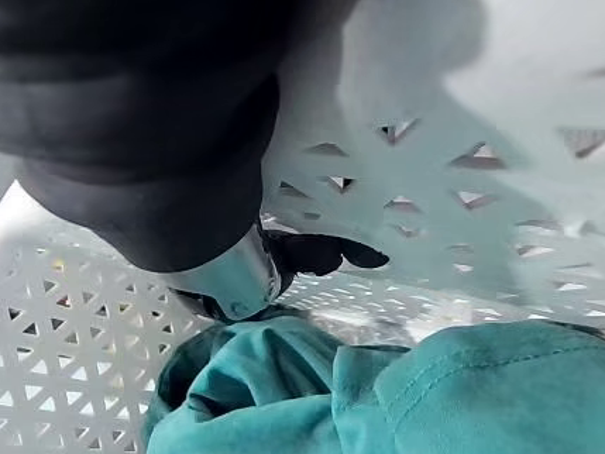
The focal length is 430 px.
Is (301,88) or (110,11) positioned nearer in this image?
(110,11)

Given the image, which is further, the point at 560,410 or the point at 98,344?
the point at 98,344

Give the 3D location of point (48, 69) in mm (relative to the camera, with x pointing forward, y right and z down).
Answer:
(45, -27, -17)

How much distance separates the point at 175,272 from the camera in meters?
0.077

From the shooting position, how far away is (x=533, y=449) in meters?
0.091

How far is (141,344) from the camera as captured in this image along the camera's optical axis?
0.233 meters

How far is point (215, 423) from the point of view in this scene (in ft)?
0.559

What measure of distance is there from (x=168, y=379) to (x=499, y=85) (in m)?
0.216

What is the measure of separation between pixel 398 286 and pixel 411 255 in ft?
0.088

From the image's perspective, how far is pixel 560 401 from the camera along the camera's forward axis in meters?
0.094

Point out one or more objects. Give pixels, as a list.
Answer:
- teal garment [429, 437]

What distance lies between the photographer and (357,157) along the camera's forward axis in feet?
0.244

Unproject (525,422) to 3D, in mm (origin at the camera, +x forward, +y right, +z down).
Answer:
(94, 48, 42)

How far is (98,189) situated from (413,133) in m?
0.047

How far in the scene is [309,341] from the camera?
18.7 cm

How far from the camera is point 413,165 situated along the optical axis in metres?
0.072

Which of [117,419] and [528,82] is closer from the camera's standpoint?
[528,82]
